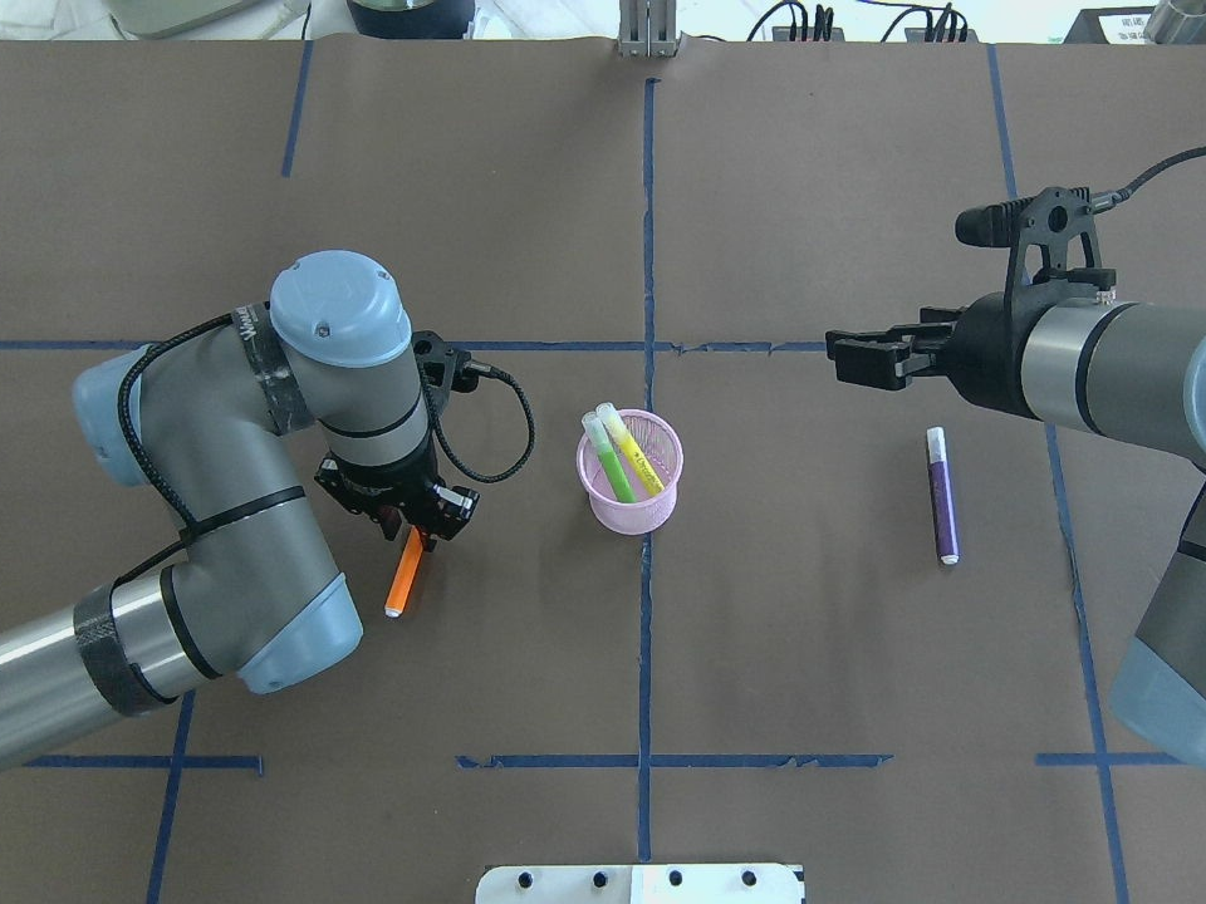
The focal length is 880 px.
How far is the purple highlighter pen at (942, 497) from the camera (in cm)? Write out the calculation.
Physical span ≈ 13.5 cm
Endpoints: (935, 428), (950, 566)
Apparent span = sqrt((950 - 935)^2 + (566 - 428)^2) = 139 px
Distance = focal length * physical span / apparent span = 880 * 13.5 / 139 = 85.5 cm
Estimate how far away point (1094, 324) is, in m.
0.468
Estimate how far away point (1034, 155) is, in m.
0.982
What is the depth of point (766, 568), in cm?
81.8
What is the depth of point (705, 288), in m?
0.926
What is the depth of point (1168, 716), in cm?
47.2
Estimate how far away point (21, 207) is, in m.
0.943
